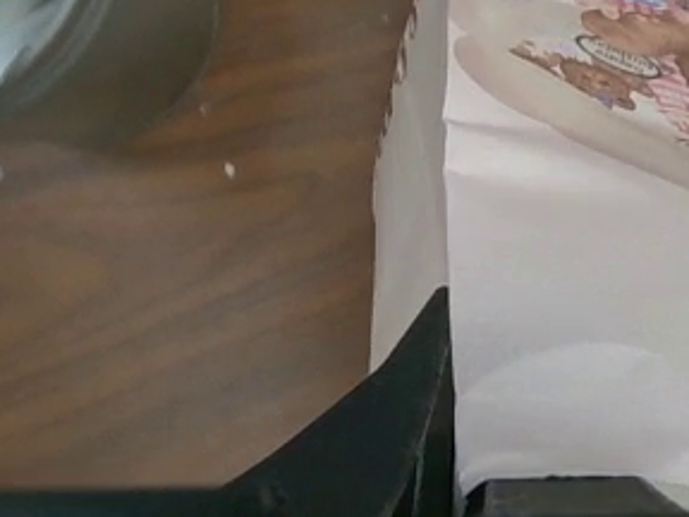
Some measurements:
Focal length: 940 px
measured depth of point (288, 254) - 386 mm
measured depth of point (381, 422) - 95 mm
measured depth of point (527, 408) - 99 mm
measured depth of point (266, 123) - 381 mm
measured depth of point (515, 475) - 81 mm
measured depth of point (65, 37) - 233 mm
